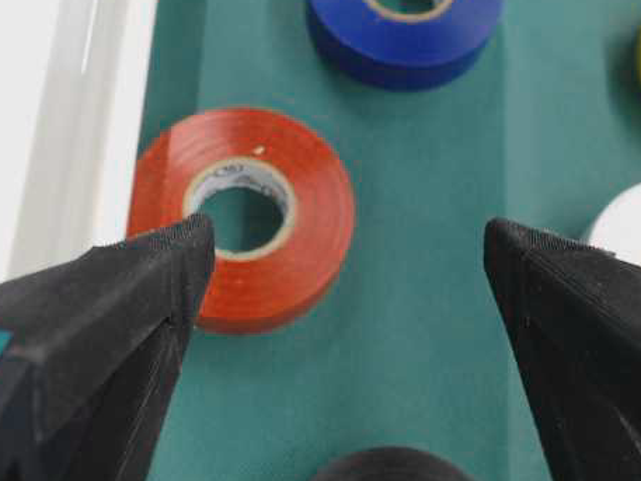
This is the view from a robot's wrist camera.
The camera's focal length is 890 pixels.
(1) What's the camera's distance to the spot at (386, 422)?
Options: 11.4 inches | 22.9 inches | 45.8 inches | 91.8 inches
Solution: 11.4 inches
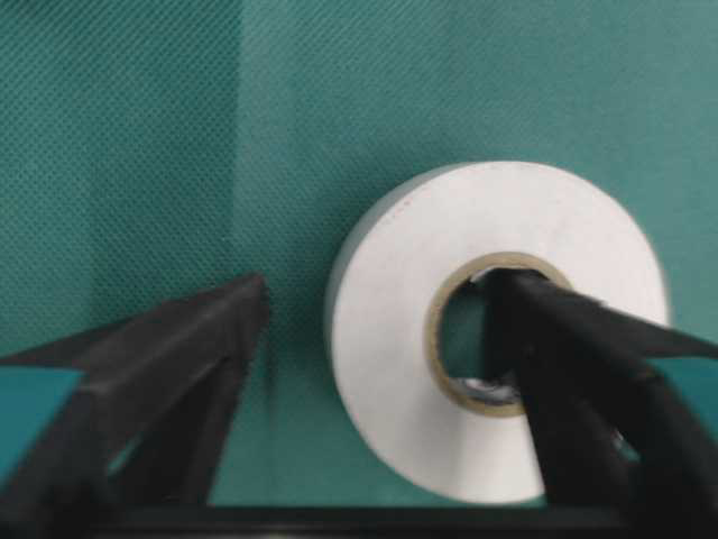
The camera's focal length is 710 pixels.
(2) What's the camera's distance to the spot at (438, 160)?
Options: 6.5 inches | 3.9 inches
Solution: 6.5 inches
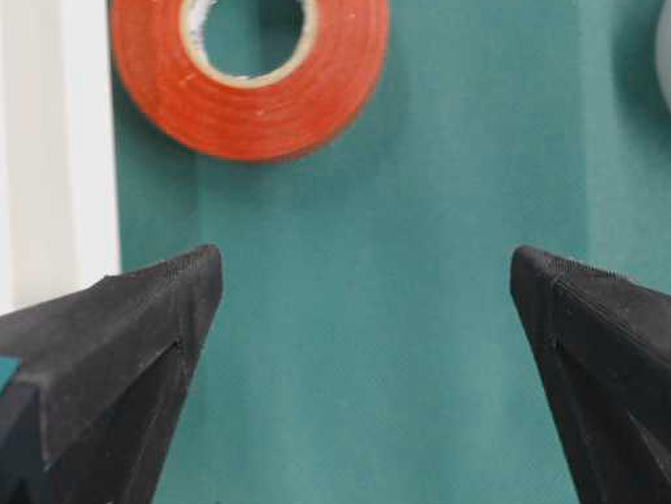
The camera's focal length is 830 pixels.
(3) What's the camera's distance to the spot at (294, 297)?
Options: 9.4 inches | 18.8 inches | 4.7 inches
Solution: 9.4 inches
